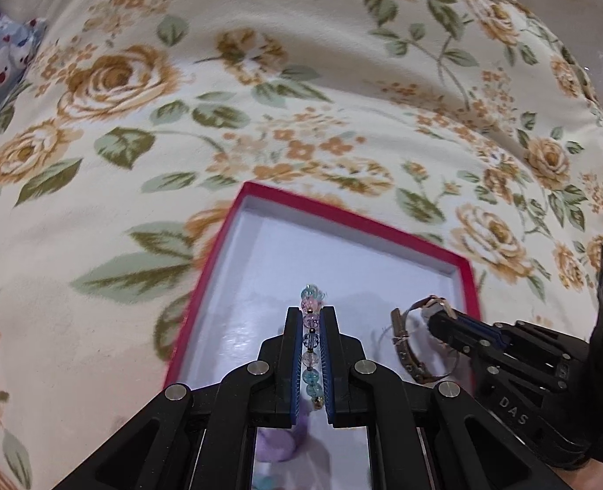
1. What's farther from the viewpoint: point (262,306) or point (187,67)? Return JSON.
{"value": "point (187,67)"}
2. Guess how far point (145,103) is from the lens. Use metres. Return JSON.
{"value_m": 0.257}
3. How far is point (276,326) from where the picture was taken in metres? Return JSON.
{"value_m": 0.165}
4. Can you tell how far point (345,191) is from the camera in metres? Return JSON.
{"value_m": 0.261}
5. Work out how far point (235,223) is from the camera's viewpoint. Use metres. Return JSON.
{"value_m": 0.193}
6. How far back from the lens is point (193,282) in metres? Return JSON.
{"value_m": 0.164}
